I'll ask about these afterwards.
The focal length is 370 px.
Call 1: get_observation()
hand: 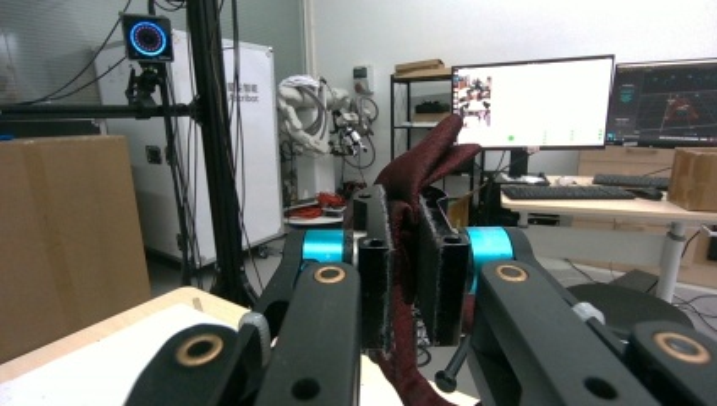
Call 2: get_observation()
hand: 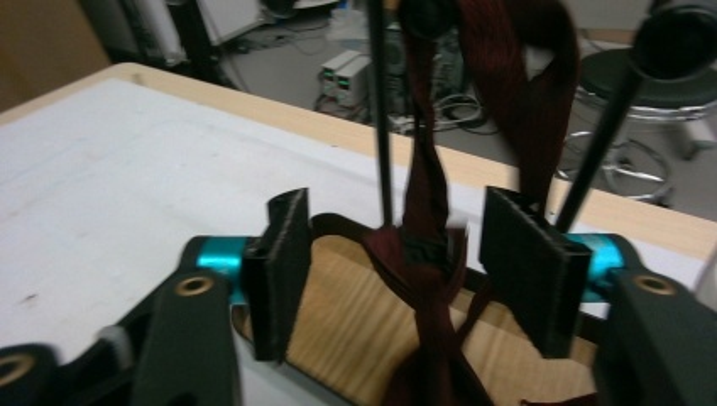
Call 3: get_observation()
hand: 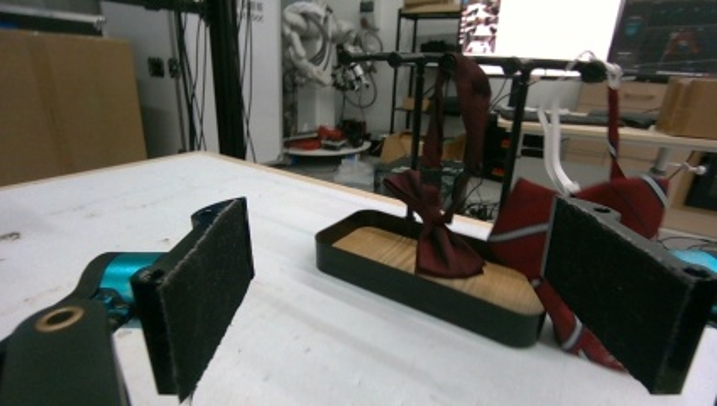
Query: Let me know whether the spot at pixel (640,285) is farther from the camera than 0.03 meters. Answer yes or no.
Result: Yes
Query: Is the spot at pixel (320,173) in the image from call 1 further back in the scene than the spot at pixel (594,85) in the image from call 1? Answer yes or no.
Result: Yes
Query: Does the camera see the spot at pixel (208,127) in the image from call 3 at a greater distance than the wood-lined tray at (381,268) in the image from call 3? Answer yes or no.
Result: Yes
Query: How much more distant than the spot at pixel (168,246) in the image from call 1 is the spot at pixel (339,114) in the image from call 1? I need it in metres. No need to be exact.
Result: It's 1.1 meters deeper.
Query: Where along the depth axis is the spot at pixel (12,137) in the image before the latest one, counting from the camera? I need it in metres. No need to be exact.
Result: Roughly 0.4 meters from the viewpoint.
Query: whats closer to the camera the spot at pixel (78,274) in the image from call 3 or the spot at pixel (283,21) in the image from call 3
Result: The spot at pixel (78,274) in the image from call 3.
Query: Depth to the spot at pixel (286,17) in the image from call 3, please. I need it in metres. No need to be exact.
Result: Roughly 2.7 meters.
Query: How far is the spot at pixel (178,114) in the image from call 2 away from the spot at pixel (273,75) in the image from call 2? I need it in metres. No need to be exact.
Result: My estimate is 1.7 meters.
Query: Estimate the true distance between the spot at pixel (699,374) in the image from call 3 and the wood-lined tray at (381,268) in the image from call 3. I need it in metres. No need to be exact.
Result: Looks like 0.2 meters.
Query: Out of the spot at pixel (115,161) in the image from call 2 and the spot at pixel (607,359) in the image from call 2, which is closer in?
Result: The spot at pixel (607,359) in the image from call 2 sits closer.
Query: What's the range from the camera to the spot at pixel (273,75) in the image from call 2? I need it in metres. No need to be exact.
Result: About 2.0 meters.
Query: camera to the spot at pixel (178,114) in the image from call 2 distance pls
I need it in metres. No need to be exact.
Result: Roughly 0.4 meters from the viewpoint.
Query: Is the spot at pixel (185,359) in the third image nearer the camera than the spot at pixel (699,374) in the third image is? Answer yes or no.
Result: Yes
